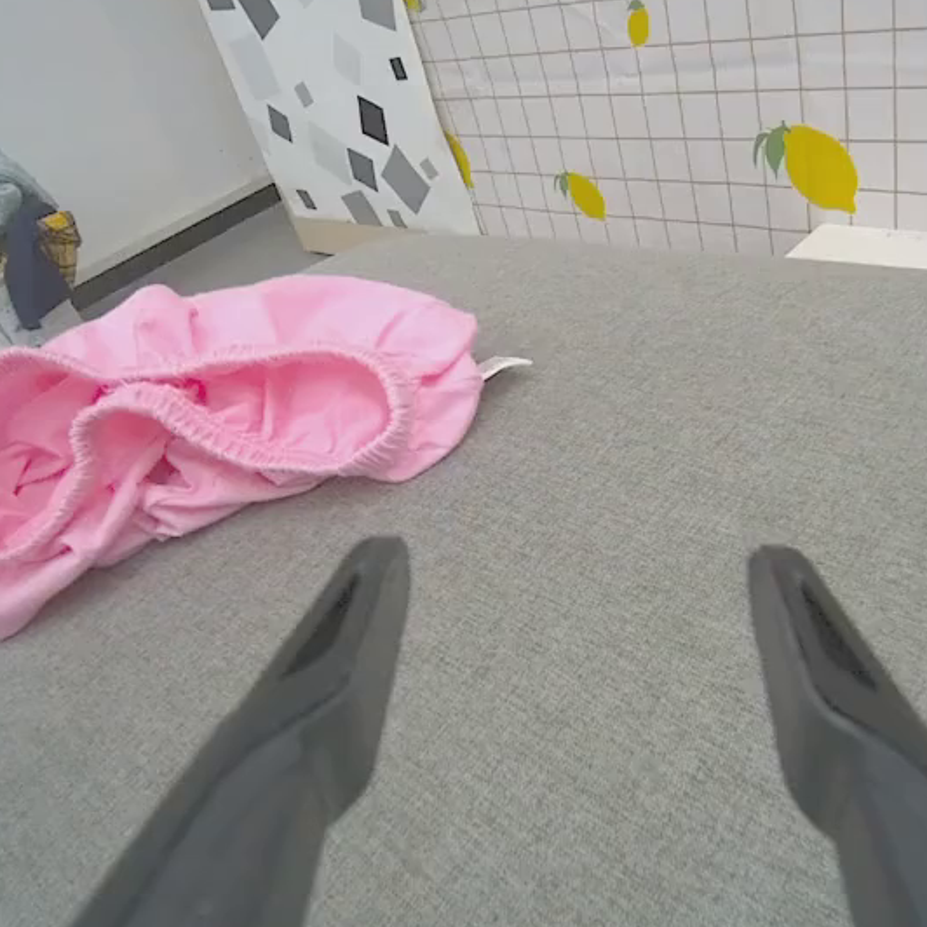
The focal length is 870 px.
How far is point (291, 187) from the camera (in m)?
1.583
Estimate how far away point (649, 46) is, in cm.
93.7
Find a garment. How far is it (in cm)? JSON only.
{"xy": [225, 396], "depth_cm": 33.0}
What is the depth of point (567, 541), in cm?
27.7
